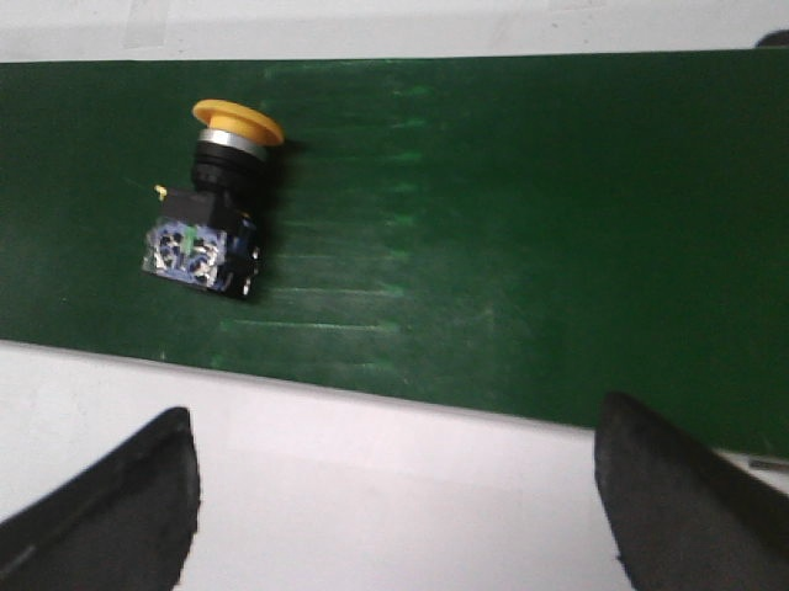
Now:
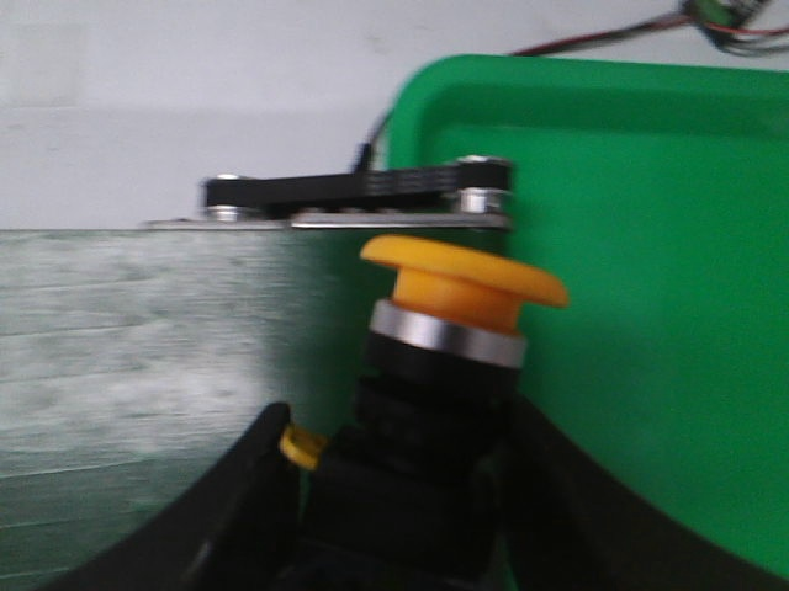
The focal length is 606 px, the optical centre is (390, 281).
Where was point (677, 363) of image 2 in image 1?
out of view
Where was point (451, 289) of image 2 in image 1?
moved
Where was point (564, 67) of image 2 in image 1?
out of view
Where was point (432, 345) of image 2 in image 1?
moved
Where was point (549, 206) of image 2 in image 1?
out of view
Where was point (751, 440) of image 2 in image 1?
out of view
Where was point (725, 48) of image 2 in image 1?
out of view
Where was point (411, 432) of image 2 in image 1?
moved
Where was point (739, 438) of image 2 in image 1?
out of view
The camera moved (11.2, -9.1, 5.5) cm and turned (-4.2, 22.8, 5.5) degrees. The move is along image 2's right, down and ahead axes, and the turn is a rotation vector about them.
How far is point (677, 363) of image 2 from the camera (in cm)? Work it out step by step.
Match in image 1: out of view, so can't triangulate
Estimated depth ≈ 29.1 cm
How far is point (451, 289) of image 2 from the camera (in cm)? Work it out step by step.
Match in image 1: it moved, so can't triangulate
Estimated depth ≈ 10.4 cm
